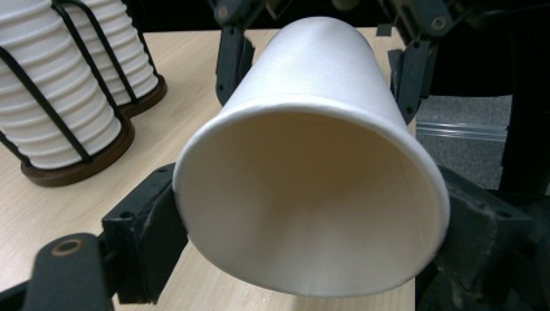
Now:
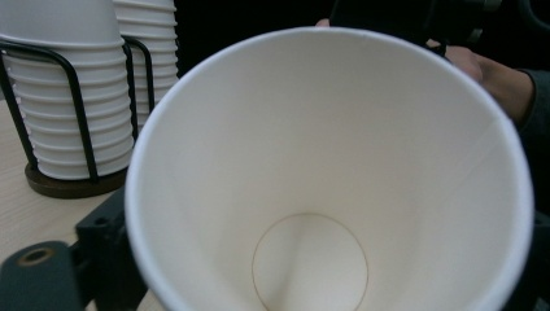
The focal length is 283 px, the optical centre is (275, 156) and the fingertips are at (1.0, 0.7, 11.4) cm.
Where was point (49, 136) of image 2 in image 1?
[24, 129]
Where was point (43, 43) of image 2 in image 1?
out of view
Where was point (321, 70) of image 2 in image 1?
out of view
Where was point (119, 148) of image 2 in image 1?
[99, 121]
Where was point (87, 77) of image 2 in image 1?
[26, 55]
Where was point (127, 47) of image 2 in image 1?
[60, 8]
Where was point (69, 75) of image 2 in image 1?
[5, 59]
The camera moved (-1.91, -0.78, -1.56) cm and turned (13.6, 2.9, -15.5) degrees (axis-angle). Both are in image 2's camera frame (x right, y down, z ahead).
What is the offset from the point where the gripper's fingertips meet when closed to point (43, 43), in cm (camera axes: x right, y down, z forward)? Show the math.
Match in image 1: out of view, so can't triangulate
Depth by eye ≈ 21.0 cm
Right of the camera ≈ -17.4 cm
Down from the camera ≈ -8.5 cm
From the fingertips = (right, down, depth) - fingertips = (-17.4, -8.5, 21.0) - (1.0, 0.7, 11.4) = (-18.4, -9.2, 9.6) cm
Between the fingers? no
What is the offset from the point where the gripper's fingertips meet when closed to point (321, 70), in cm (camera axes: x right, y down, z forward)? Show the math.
Match in image 1: out of view, so can't triangulate
Depth by eye ≈ 8.8 cm
Right of the camera = (x - centre x) * depth / focal length = (321 - 275) * 8.8 / 283 = 1.4 cm
Down from the camera = (y - centre y) * depth / focal length = (70 - 156) * 8.8 / 283 = -2.7 cm
From the fingertips = (right, down, depth) - fingertips = (1.4, -2.7, 8.8) - (1.0, 0.7, 11.4) = (0.4, -3.4, -2.6) cm
Between the fingers? no
